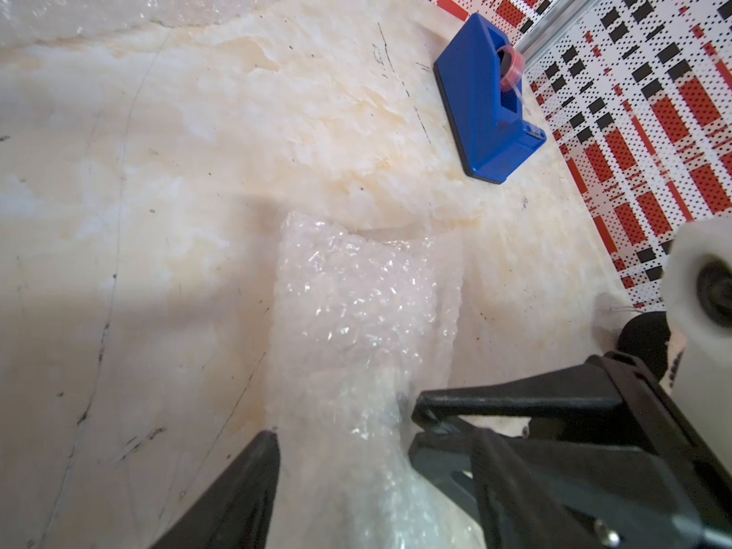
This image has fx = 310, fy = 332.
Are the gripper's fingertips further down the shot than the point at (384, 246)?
yes
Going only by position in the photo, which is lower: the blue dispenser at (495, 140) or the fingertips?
the fingertips
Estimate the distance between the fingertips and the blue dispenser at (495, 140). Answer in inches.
11.6in
